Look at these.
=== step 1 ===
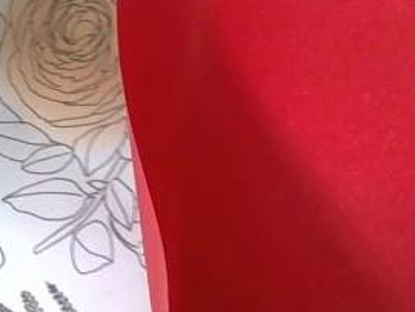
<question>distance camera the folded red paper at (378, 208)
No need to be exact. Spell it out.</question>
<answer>Nine centimetres</answer>
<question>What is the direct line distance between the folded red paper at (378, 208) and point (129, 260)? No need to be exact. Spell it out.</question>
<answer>Four centimetres</answer>
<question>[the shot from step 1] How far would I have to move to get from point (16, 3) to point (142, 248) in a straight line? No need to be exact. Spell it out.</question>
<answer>Six centimetres</answer>
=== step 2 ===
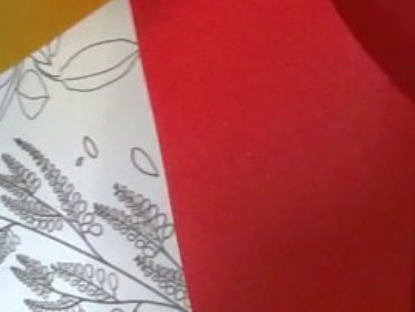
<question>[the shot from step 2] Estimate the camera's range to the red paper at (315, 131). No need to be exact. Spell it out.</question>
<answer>Nine centimetres</answer>
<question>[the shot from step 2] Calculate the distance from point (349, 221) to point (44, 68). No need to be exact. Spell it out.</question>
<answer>Seven centimetres</answer>
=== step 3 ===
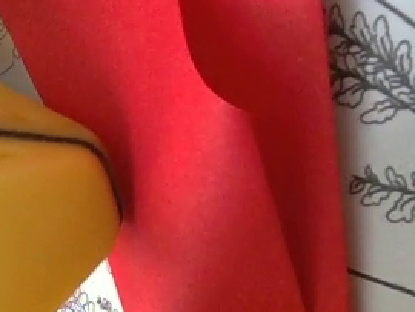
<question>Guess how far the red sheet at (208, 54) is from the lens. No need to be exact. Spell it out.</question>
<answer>Seven centimetres</answer>
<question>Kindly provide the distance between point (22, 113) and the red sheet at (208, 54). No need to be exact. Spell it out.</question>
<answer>Three centimetres</answer>
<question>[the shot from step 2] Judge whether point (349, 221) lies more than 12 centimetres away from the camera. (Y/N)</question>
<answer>N</answer>
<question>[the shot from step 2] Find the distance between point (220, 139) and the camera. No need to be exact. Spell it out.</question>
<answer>Nine centimetres</answer>
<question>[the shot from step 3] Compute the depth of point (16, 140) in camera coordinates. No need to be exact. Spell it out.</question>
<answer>Eight centimetres</answer>
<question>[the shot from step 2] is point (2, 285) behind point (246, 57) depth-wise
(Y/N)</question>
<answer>Y</answer>
